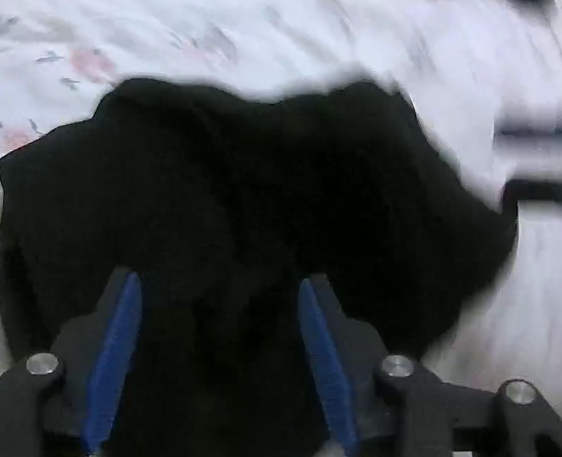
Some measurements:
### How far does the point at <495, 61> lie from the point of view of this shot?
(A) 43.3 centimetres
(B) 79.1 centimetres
A

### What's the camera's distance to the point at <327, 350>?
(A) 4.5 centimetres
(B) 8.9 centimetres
B

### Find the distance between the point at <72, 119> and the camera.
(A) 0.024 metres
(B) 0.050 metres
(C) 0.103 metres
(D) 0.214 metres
D

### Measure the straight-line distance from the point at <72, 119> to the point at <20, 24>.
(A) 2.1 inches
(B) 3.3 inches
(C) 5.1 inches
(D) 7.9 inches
B

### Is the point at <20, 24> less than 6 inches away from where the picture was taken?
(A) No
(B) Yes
A

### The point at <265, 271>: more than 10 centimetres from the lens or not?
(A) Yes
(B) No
A

